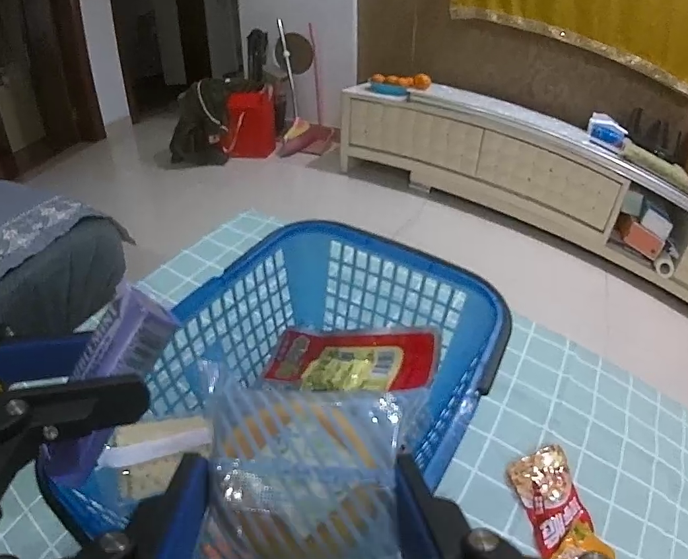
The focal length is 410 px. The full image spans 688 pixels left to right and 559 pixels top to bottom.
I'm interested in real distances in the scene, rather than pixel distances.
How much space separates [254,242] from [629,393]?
47.9 cm

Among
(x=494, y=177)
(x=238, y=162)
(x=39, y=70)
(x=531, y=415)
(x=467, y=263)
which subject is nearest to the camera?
(x=531, y=415)

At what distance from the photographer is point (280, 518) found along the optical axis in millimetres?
100

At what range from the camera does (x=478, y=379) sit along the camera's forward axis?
20.1 centimetres

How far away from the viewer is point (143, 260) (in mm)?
1233

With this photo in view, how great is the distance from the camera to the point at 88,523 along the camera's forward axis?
0.12 metres

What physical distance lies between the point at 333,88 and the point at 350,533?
2005 millimetres

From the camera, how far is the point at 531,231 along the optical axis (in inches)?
56.38

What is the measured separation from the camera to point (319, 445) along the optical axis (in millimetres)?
115

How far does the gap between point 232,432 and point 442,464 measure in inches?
3.98

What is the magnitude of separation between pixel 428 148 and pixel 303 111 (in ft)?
2.62

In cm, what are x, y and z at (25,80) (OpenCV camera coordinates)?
(-241.6, -178.6, 221.9)

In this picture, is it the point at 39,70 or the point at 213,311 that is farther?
the point at 39,70

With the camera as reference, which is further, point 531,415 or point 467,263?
point 467,263

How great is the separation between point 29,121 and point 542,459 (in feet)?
12.33

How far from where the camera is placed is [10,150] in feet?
7.40

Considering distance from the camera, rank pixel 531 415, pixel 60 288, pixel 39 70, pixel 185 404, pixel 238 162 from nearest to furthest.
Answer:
pixel 185 404
pixel 531 415
pixel 60 288
pixel 238 162
pixel 39 70

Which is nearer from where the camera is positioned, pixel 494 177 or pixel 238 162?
pixel 494 177

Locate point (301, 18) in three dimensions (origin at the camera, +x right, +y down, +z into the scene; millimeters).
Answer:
(-156, -1263, 1640)

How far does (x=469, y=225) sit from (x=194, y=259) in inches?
45.40

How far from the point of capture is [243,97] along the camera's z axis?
1643mm

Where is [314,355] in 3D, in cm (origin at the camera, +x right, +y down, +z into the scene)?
(-2.1, 5.5, 29.0)

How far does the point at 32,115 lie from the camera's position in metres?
2.41
